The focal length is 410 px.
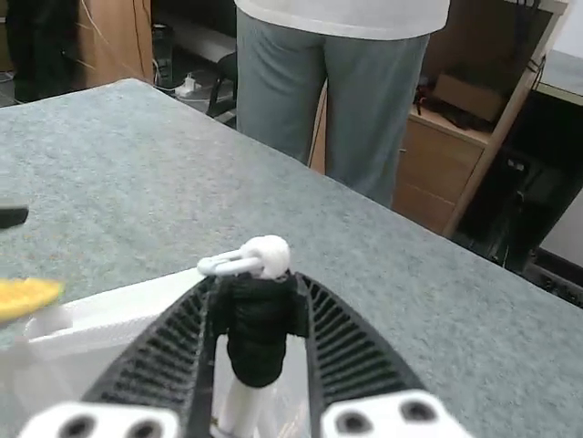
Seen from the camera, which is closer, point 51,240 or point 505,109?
point 51,240

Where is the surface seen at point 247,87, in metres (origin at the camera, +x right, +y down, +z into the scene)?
(-0.072, -0.240, 0.773)

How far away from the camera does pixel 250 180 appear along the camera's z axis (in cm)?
52.0

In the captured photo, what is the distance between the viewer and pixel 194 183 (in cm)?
49.8

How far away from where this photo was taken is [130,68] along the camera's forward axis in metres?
1.883

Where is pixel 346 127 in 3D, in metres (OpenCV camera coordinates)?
(0.115, -0.167, 0.780)

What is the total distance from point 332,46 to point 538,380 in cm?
55.7

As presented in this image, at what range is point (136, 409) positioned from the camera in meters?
0.075

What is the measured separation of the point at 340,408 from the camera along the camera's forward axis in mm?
76

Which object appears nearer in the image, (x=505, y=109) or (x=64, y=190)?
(x=64, y=190)

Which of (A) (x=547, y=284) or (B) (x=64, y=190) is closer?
(B) (x=64, y=190)

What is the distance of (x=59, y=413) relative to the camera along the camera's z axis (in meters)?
0.072

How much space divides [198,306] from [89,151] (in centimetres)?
46.7

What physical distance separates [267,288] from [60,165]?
0.450 metres

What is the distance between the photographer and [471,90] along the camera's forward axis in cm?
124.1

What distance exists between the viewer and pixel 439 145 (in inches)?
49.39

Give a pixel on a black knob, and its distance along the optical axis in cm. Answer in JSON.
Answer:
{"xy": [260, 319], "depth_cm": 12.1}

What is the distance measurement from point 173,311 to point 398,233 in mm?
416
